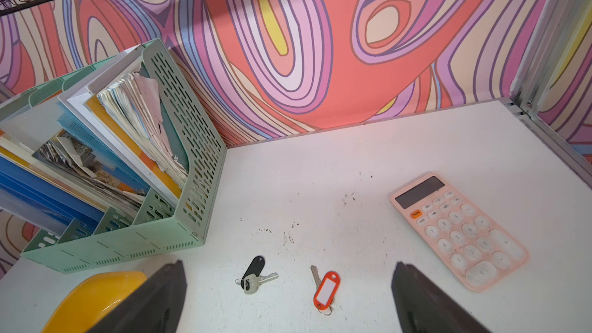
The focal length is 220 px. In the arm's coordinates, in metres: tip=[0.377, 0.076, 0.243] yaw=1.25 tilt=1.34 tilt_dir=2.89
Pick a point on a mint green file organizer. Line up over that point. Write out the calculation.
Mint green file organizer: pixel (167, 228)
Going straight down, the gripper lands: below the image
Error right in the image ~ -0.268 m
Error up in the image ~ 0.163 m
Image right, in the arm's axes = (cos(yaw), sin(yaw)) = (cos(1.25), sin(1.25)) = (0.315, 0.949)
Image up, in the arm's axes = (-sin(yaw), cos(yaw)) = (-0.949, 0.315)
Move = error right * image right + error up * image up = -0.268 * (0.315, 0.949) + 0.163 * (-0.949, 0.315) = (-0.239, -0.203) m
New position = tip + move = (0.377, 0.076) + (-0.239, -0.203) = (0.138, -0.127) m
Distance to move = sqrt((-0.239)**2 + (-0.203)**2) = 0.314 m
Lined up already (within 0.02 m)? 0.314 >= 0.02, so no
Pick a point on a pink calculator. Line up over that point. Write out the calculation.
Pink calculator: pixel (475, 247)
Going straight down, the gripper lands: below the image
Error right in the image ~ 0.180 m
Error up in the image ~ 0.102 m
Image right, in the arm's axes = (cos(yaw), sin(yaw)) = (cos(1.25), sin(1.25)) = (0.315, 0.949)
Image up, in the arm's axes = (-sin(yaw), cos(yaw)) = (-0.949, 0.315)
Move = error right * image right + error up * image up = 0.180 * (0.315, 0.949) + 0.102 * (-0.949, 0.315) = (-0.040, 0.203) m
New position = tip + move = (0.377, 0.076) + (-0.040, 0.203) = (0.337, 0.279) m
Distance to move = sqrt((-0.040)**2 + 0.203**2) = 0.207 m
Lined up already (within 0.02 m)? 0.207 >= 0.02, so no
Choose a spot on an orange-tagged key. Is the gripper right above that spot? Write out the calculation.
Orange-tagged key: pixel (323, 297)
Going straight down, the gripper lands: below the image
Error right in the image ~ -0.021 m
Error up in the image ~ 0.067 m
Image right, in the arm's axes = (cos(yaw), sin(yaw)) = (cos(1.25), sin(1.25)) = (0.315, 0.949)
Image up, in the arm's axes = (-sin(yaw), cos(yaw)) = (-0.949, 0.315)
Move = error right * image right + error up * image up = -0.021 * (0.315, 0.949) + 0.067 * (-0.949, 0.315) = (-0.070, 0.001) m
New position = tip + move = (0.377, 0.076) + (-0.070, 0.001) = (0.307, 0.077) m
Distance to move = sqrt((-0.070)**2 + 0.001**2) = 0.070 m
Lined up (within 0.02 m)? 0.070 >= 0.02, so no
